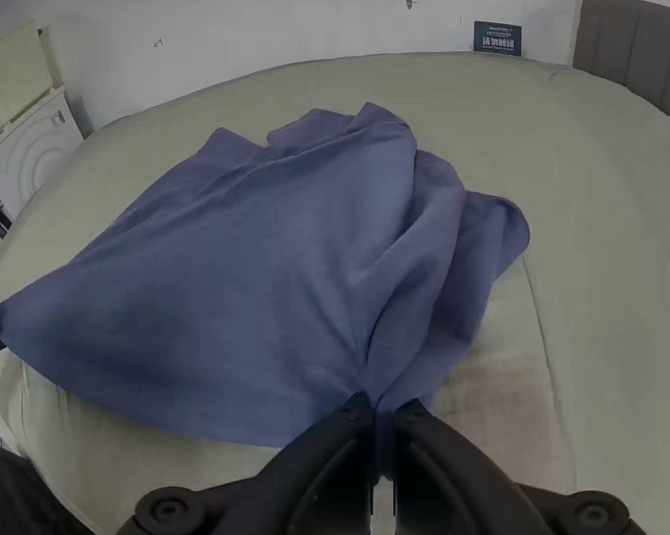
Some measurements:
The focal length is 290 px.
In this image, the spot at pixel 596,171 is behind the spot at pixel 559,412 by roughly 11.0 cm.
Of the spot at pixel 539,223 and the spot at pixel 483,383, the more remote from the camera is the spot at pixel 539,223.
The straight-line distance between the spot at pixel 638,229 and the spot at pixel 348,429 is 30.5 cm.
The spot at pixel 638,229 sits 16.9 cm from the camera.
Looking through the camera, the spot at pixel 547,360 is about 13.7 cm away.
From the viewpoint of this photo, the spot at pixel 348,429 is 8.1 cm away.
